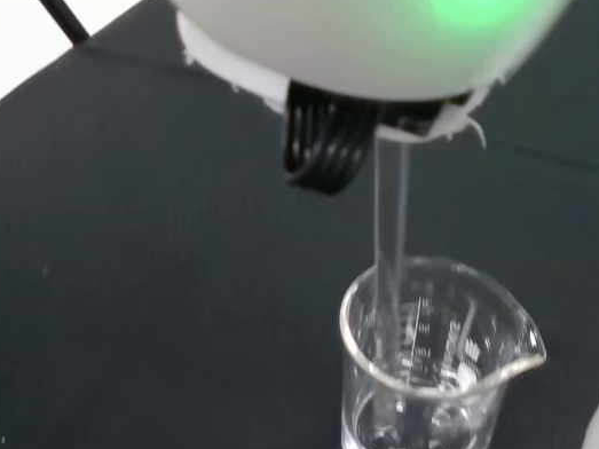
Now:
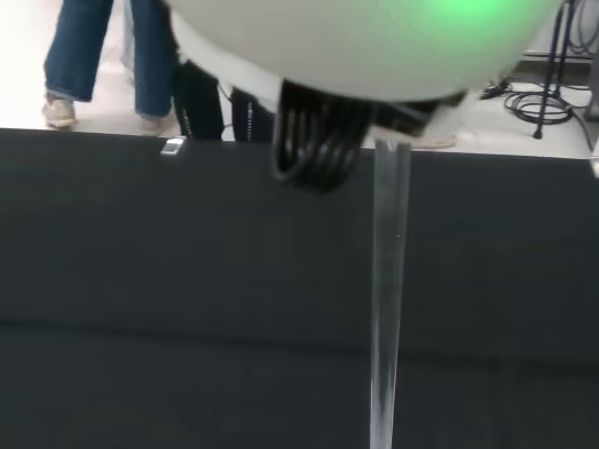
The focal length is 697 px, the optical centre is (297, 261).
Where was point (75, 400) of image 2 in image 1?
[475, 212]
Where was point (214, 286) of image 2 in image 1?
out of view
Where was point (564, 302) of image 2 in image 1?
out of view
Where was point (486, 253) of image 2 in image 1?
out of view
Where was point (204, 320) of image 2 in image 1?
out of view
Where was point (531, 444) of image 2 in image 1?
out of view
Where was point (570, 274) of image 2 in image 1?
out of view
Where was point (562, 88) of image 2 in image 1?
out of view
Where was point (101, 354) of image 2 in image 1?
[500, 169]
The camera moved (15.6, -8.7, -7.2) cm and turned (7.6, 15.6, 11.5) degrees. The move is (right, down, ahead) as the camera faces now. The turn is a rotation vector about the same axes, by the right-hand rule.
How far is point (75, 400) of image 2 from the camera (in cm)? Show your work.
In image 1: (475, 212)
Lens distortion: small
Without the rotation = (475, 212) rotated by (-7.6, -15.6, -11.5) degrees = (279, 290)
Parallax in x = 279 − 75 = 204 px
Pixels from centre = 279 − 297 = -18 px
Depth = (focal length × move right − pixels from centre × move ahead) / parallax = (697 × 15.6 − (-18) × (-7.2)) / 204 = (10873.2 − 129.6) / 204 = 10743.6 / 204 = 52.7 cm
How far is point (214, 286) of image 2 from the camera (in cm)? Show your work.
In image 1: out of view, so can't triangulate
Estimated depth ≈ 64.2 cm
